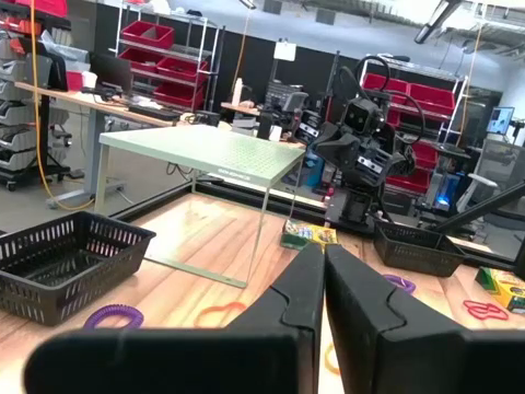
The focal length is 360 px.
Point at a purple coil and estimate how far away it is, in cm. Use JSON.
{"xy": [118, 310], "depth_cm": 36.3}
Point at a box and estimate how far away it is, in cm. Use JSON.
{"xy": [512, 291], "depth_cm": 59.4}
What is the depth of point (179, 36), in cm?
421.5
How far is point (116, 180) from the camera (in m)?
2.973
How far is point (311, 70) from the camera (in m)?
3.886
